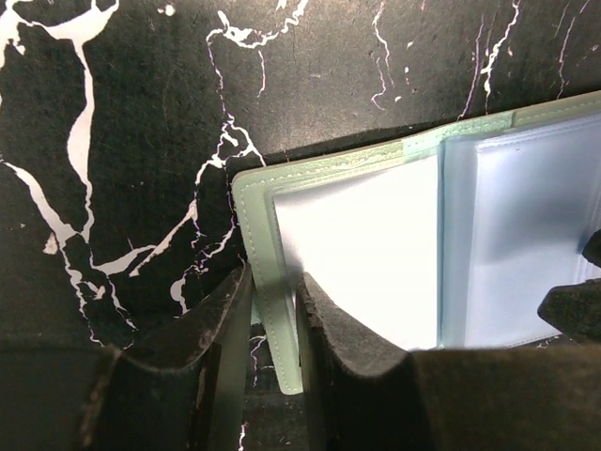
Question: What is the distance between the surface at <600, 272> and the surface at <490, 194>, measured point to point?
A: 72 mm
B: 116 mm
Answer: A: 72 mm

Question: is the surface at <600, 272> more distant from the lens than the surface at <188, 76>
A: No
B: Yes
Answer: B: Yes

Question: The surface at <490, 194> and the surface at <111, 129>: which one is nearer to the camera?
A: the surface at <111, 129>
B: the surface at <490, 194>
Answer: A: the surface at <111, 129>

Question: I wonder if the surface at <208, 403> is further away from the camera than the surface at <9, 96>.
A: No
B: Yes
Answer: A: No

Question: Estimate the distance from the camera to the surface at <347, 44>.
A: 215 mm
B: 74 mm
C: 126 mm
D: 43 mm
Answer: C: 126 mm

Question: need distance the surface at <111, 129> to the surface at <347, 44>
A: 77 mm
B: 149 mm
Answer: A: 77 mm

